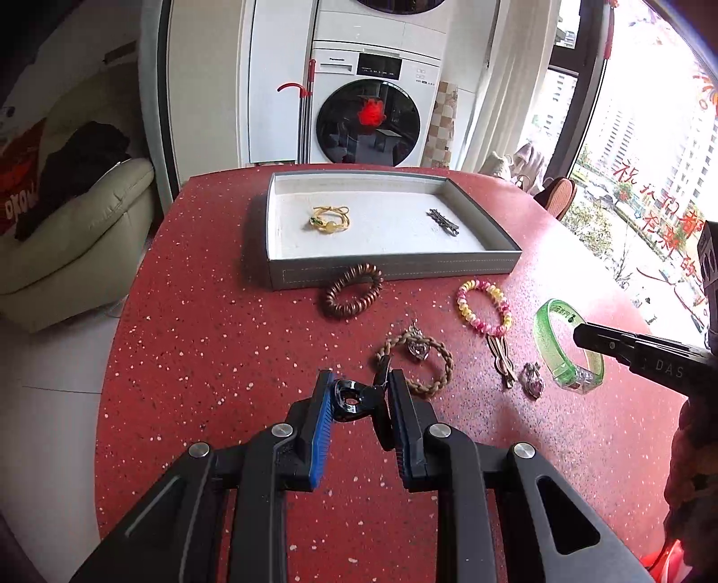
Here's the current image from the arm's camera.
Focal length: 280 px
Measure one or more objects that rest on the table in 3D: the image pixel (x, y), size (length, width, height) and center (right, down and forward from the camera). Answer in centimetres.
brown beaded bracelet: [353, 307]; [5.7, 3.4, 2.9]; [-0.3, 0.0, 24.5] cm

